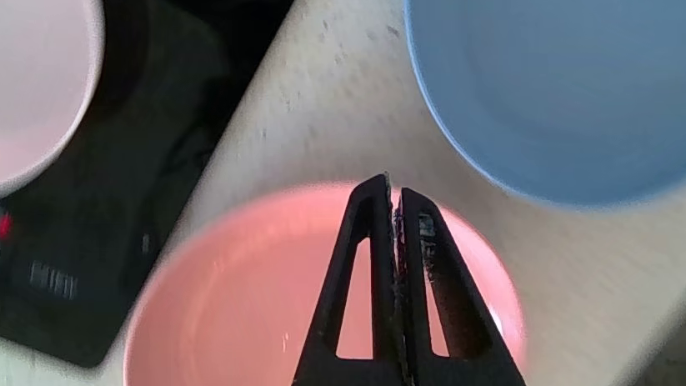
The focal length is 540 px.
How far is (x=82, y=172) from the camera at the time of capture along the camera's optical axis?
254mm

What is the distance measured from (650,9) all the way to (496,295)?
16.3 cm

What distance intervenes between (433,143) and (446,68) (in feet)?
0.123

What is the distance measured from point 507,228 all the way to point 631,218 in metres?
0.074

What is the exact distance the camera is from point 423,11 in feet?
0.824

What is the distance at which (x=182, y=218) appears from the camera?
26.5 cm

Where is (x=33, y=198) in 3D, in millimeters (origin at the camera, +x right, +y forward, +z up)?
(-147, 254, -2)

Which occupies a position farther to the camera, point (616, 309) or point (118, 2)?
point (616, 309)

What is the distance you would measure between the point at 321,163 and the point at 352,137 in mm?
20

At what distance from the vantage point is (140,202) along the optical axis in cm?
26.1

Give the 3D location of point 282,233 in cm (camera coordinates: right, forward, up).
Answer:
(-3.1, 27.5, -2.1)

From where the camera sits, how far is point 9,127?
0.749 ft

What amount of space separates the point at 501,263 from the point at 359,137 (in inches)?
4.30

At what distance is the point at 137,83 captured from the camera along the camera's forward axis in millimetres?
247

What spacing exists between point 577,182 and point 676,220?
0.086 m

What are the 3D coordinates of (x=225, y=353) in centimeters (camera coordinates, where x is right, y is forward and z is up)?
(-6.3, 28.6, -8.6)

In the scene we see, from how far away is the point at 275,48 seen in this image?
0.254 m

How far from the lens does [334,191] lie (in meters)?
0.269

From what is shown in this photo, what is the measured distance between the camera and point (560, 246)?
30.4cm
